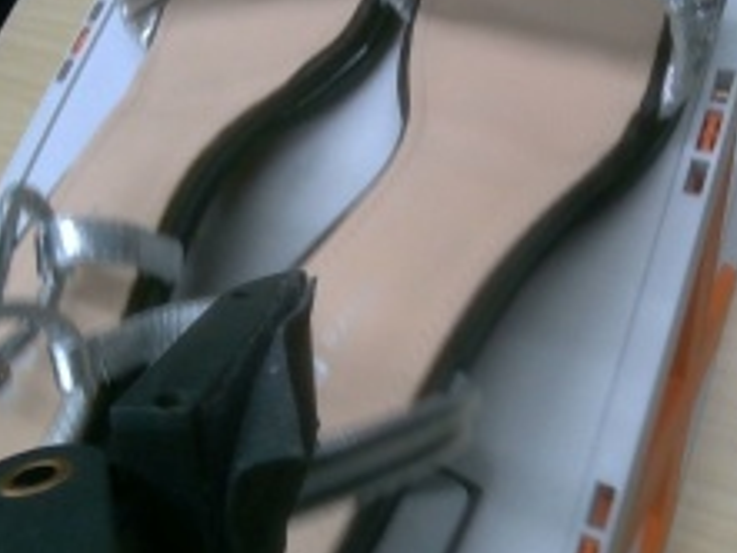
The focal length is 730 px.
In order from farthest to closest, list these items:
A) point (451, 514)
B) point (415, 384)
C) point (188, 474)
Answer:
point (451, 514) > point (415, 384) > point (188, 474)

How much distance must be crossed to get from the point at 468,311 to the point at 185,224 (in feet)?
0.28

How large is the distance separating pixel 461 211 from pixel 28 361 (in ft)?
0.34

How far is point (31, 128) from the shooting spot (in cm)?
28.3

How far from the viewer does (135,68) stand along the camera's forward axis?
27.2cm

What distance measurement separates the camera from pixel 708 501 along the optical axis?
300 millimetres

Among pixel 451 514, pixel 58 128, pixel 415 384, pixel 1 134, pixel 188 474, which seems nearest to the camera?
pixel 188 474

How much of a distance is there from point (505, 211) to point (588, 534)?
0.08 meters

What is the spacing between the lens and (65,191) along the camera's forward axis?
215 mm

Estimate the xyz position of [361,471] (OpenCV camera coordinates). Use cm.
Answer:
(-0.1, 2.8, 10.7)

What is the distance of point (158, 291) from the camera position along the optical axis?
0.604ft

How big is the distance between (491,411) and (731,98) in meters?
0.10

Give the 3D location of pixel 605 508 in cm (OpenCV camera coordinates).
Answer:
(5.4, 5.3, 16.0)

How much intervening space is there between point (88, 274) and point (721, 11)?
169 millimetres

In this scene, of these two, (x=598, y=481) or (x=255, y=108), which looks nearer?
(x=598, y=481)

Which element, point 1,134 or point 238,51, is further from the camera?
point 1,134

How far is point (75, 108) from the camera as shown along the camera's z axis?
277 mm

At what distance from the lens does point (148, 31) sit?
0.840ft

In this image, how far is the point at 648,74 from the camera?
165 millimetres

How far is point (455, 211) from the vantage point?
0.535 ft

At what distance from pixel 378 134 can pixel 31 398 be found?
0.11 metres

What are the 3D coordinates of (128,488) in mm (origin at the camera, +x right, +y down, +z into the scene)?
(-21, 19, 70)
